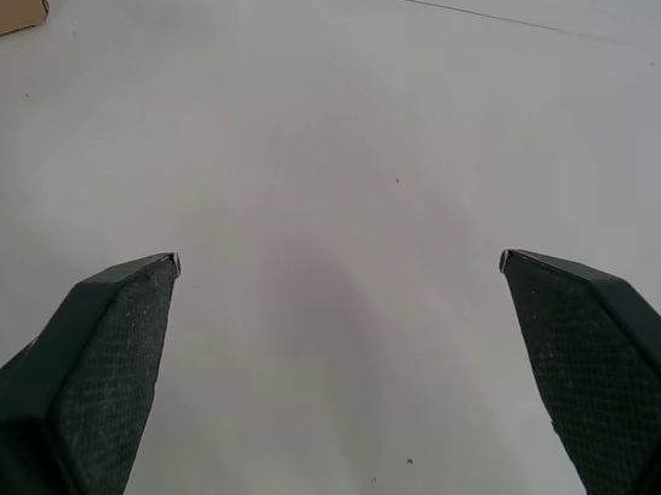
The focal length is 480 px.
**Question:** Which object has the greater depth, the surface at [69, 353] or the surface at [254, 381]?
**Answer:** the surface at [254, 381]

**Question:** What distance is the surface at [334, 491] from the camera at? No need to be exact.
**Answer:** 115 millimeters

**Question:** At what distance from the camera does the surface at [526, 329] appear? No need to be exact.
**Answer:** 92 millimeters

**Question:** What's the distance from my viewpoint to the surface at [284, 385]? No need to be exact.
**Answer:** 128 millimeters

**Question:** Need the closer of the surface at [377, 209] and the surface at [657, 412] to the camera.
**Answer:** the surface at [657, 412]

